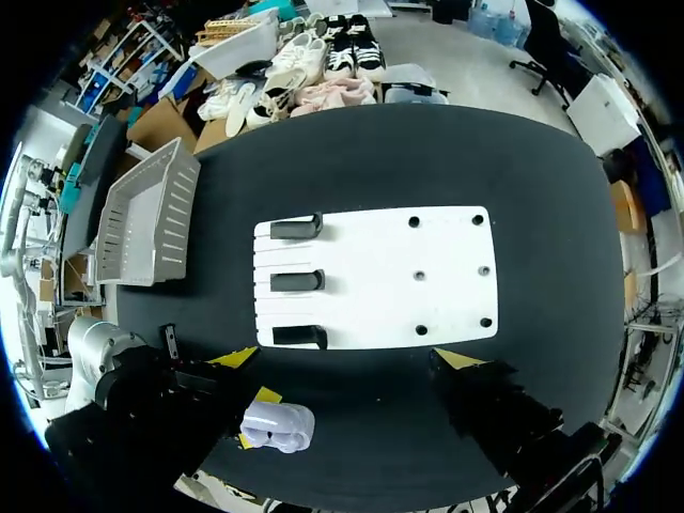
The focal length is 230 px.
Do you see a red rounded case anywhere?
nope
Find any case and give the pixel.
<280, 426>
